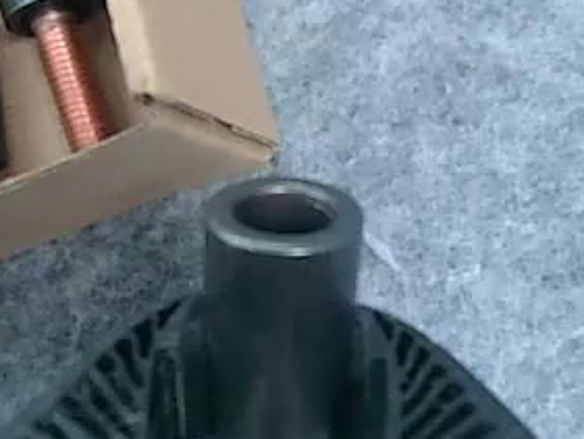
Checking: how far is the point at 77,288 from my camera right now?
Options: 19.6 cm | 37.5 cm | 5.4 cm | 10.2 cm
19.6 cm
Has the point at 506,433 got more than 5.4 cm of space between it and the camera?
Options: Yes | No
Yes
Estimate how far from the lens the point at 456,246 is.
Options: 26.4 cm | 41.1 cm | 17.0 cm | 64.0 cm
17.0 cm
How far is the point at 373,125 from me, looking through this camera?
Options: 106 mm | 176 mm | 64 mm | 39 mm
176 mm
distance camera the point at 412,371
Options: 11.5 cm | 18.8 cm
11.5 cm
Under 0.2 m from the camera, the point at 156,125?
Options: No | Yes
Yes
